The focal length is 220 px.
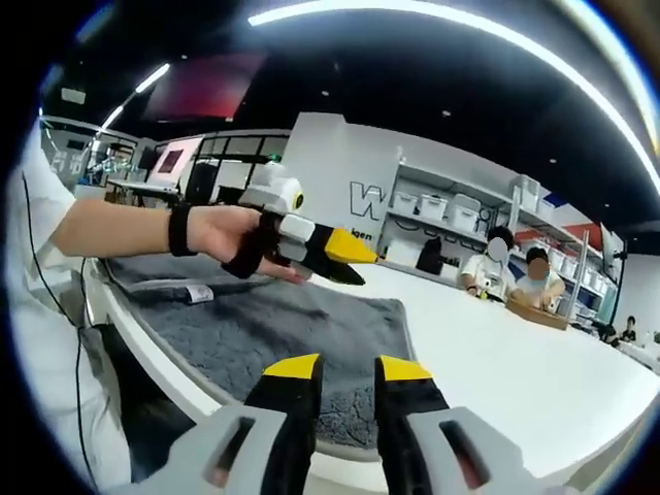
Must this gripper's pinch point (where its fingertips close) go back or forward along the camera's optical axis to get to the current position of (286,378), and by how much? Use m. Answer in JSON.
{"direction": "back", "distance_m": 0.051}

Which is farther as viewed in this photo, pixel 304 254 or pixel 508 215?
pixel 508 215

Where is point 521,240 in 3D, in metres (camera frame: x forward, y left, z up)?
(2.284, -2.496, 0.238)

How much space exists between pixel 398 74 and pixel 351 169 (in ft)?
4.909

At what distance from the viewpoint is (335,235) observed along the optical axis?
0.206 m

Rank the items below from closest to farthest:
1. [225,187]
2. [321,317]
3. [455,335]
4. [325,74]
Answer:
[321,317], [455,335], [325,74], [225,187]

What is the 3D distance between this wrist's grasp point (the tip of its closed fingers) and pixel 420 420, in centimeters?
7.8

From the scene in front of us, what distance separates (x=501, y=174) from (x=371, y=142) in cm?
204.1

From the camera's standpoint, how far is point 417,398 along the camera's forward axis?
6.5 cm

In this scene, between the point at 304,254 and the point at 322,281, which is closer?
the point at 304,254

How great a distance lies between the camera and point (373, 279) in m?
0.691

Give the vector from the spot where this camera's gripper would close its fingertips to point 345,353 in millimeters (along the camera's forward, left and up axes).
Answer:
(80, 8, -42)

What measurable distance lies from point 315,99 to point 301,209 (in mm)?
1665

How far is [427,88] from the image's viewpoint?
1712mm

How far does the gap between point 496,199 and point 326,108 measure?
2.633 m

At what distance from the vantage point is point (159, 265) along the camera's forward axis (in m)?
0.248

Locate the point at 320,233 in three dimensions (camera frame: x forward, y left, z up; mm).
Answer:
(207, 22, 23)

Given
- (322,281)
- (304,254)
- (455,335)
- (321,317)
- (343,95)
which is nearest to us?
(304,254)

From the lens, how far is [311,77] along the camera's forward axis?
2.007 m

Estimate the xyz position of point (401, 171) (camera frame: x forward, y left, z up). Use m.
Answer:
(2.371, -0.696, 1.019)

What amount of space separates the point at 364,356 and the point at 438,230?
2781mm

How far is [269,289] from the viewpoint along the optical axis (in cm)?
33.2

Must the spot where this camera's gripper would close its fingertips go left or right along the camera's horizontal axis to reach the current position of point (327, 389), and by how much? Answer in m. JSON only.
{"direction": "left", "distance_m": 0.023}

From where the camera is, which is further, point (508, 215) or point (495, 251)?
point (508, 215)

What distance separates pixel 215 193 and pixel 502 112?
16.740ft

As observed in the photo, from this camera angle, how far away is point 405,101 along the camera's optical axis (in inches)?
81.57

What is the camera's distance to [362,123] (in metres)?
2.839
